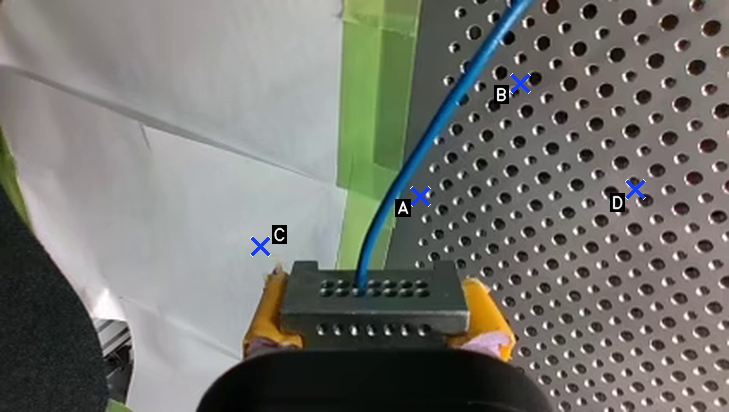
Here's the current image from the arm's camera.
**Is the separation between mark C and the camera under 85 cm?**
yes

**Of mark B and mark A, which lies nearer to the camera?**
mark B

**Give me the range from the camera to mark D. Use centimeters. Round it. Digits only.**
31

